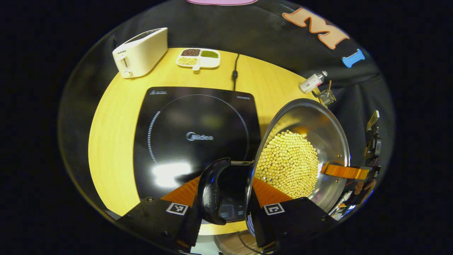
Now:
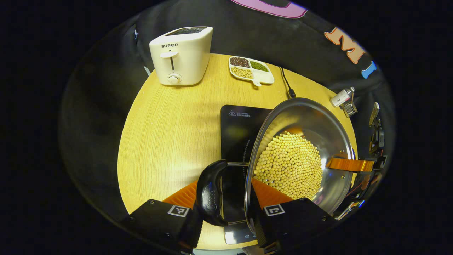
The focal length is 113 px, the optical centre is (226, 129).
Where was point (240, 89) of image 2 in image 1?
[181, 75]
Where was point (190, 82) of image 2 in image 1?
[140, 74]
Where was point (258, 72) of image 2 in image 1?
[205, 59]
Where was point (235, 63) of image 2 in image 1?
[185, 54]
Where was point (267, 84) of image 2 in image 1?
[210, 69]
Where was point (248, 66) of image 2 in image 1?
[197, 54]
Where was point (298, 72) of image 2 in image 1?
[258, 57]
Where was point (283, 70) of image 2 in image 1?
[239, 56]
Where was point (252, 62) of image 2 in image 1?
[205, 51]
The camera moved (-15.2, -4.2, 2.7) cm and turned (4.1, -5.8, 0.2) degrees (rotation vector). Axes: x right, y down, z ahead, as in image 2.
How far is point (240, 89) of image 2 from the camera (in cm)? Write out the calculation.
Same point in image 1: (181, 75)
Lens distortion: too large to triangulate
Depth ≈ 29.3 cm
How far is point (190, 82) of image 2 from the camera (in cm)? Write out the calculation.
Same point in image 1: (140, 74)
Lens distortion: too large to triangulate
Depth ≈ 25.0 cm
